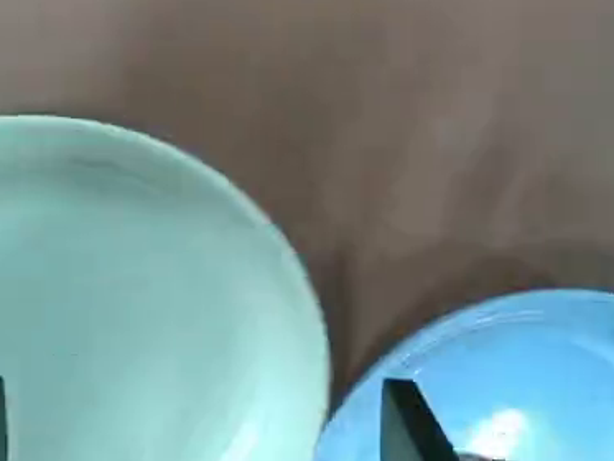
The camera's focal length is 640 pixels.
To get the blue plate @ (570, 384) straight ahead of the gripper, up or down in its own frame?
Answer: Down
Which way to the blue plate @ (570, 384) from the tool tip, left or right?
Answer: Right
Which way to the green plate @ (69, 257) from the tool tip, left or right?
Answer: Left
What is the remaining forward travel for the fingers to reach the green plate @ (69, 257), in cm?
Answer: About 8.5 cm
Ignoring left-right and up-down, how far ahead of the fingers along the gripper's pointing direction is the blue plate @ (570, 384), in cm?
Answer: About 10.4 cm
